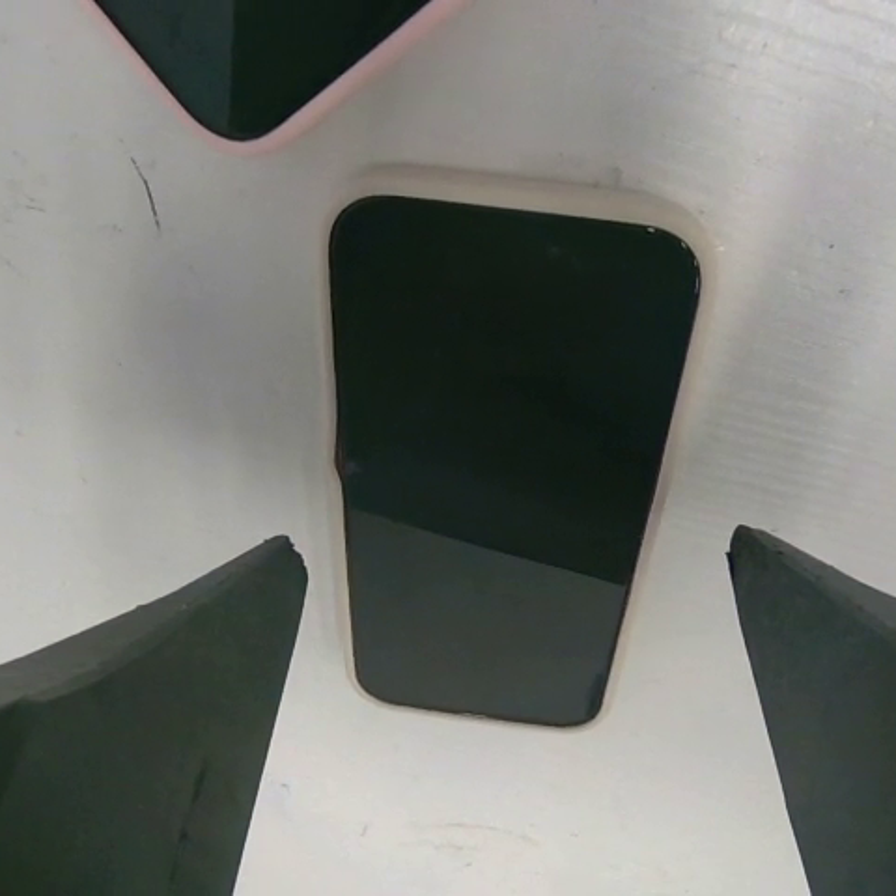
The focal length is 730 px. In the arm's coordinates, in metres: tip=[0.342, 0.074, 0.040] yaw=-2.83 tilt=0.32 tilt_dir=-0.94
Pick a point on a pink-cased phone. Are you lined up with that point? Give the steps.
Pink-cased phone: pixel (260, 47)
Spot straight below the gripper: (528, 474)
Error right in the image ≈ -0.043 m
Error up in the image ≈ 0.088 m
Image right, in the arm's axes = (cos(yaw), sin(yaw)) = (cos(-2.83), sin(-2.83)) = (-0.952, -0.307)
Image up, in the arm's axes = (-sin(yaw), cos(yaw)) = (0.307, -0.952)
Move = error right · image right + error up · image up = -0.043 · (-0.952, -0.307) + 0.088 · (0.307, -0.952) = (0.068, -0.071) m
Goal = tip + move = (0.342, 0.074) + (0.068, -0.071) = (0.410, 0.003) m
Distance to move = √(0.068² + (-0.071)²) = 0.098 m
Lined up (within 0.02 m)? 0.098 ≥ 0.02, so no
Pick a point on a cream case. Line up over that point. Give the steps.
Cream case: pixel (503, 458)
Spot straight below the gripper: (528, 474)
Error right in the image ≈ -0.006 m
Error up in the image ≈ 0.004 m
Image right, in the arm's axes = (cos(yaw), sin(yaw)) = (cos(-2.83), sin(-2.83)) = (-0.952, -0.307)
Image up, in the arm's axes = (-sin(yaw), cos(yaw)) = (0.307, -0.952)
Move = error right · image right + error up · image up = -0.006 · (-0.952, -0.307) + 0.004 · (0.307, -0.952) = (0.007, -0.002) m
Goal = tip + move = (0.342, 0.074) + (0.007, -0.002) = (0.349, 0.072) m
Distance to move = √(0.007² + (-0.002)²) = 0.007 m
Lined up before the move (within 0.02 m)? 0.007 < 0.02, so yes
